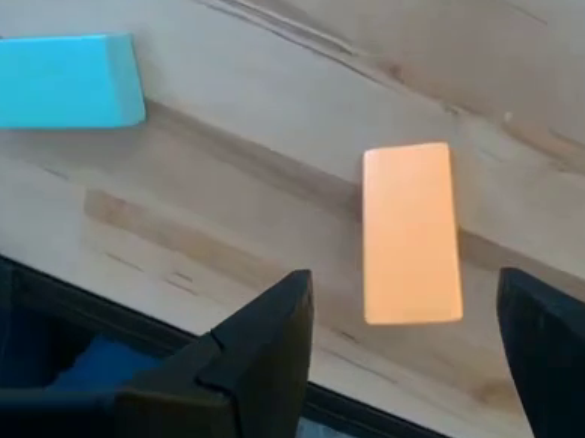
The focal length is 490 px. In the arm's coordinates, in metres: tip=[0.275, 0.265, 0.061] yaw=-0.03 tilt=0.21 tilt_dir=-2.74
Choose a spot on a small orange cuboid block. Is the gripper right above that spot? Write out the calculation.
Small orange cuboid block: pixel (411, 232)
Going straight down, the gripper lands at: (427, 213)
Offset right in the image ≈ -0.005 m
Offset up in the image ≈ -0.006 m
Image right, in the arm's axes = (cos(yaw), sin(yaw)) = (cos(-0.03), sin(-0.03)) = (1.000, -0.030)
Image up, in the arm's axes = (-sin(yaw), cos(yaw)) = (0.030, 1.000)
Move = offset right × image right + offset up × image up = -0.005 × (1.000, -0.030) + (-0.006) × (0.030, 1.000) = (-0.005, -0.006) m
Target = tip + move = (0.275, 0.265) + (-0.005, -0.006) = (0.270, 0.259) m
Length of the move = √((-0.005)² + (-0.006)²) = 0.008 m
Lined up (within 0.02 m)? 0.008 < 0.02, so yes
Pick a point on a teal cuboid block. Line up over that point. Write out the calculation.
Teal cuboid block: pixel (39, 80)
Going straight down, the gripper lands at: (427, 213)
Offset right in the image ≈ -0.130 m
Offset up in the image ≈ 0.032 m
Image right, in the arm's axes = (cos(yaw), sin(yaw)) = (cos(-0.03), sin(-0.03)) = (1.000, -0.030)
Image up, in the arm's axes = (-sin(yaw), cos(yaw)) = (0.030, 1.000)
Move = offset right × image right + offset up × image up = -0.130 × (1.000, -0.030) + 0.032 × (0.030, 1.000) = (-0.129, 0.036) m
Target = tip + move = (0.275, 0.265) + (-0.129, 0.036) = (0.146, 0.301) m
Length of the move = √((-0.129)² + 0.036²) = 0.134 m
Lined up already (within 0.02 m)? 0.134 ≥ 0.02, so no
